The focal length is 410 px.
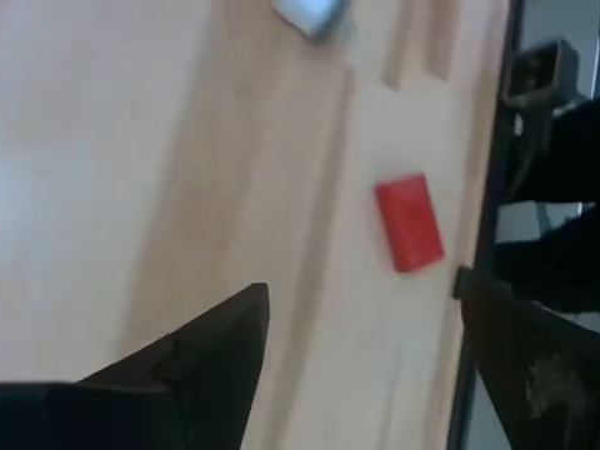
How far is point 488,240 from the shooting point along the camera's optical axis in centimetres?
32.0

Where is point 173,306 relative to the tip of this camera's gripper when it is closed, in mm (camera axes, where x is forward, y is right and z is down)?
(115, -87, 24)

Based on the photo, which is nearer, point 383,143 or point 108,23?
point 108,23

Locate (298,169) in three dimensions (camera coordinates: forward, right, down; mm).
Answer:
(257, -1, -35)

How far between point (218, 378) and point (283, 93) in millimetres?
214

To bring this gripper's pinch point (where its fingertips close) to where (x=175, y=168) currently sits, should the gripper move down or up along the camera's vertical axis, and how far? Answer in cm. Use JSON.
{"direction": "up", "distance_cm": 5.1}

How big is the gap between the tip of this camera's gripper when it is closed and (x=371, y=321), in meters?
0.179

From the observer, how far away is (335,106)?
10.65 inches

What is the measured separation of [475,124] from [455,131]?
0.080ft

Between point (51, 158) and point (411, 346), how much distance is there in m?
0.250

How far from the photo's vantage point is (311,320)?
25.5 cm

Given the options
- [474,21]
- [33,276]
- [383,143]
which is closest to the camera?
[33,276]

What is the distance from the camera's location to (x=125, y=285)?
21.4 cm

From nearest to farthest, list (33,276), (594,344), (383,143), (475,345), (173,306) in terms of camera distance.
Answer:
(594,344) → (475,345) → (33,276) → (173,306) → (383,143)

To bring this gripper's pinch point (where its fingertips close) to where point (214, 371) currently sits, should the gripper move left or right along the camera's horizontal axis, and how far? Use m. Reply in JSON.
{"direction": "left", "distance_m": 0.034}

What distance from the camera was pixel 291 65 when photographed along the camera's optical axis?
0.849 feet

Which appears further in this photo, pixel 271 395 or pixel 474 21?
pixel 474 21

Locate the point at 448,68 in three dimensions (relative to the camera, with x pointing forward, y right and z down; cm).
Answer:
(31.3, 11.8, -12.5)

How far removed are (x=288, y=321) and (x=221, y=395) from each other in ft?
0.584

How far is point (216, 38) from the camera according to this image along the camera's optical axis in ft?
0.788

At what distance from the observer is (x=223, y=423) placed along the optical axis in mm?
74

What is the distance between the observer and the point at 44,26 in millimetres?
206

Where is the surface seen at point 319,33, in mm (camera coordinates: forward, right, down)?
(250, 12, -119)

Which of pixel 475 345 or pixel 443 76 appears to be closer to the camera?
pixel 475 345

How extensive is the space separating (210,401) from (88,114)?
0.624ft

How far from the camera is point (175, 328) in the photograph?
0.729ft

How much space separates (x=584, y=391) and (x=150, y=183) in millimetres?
210
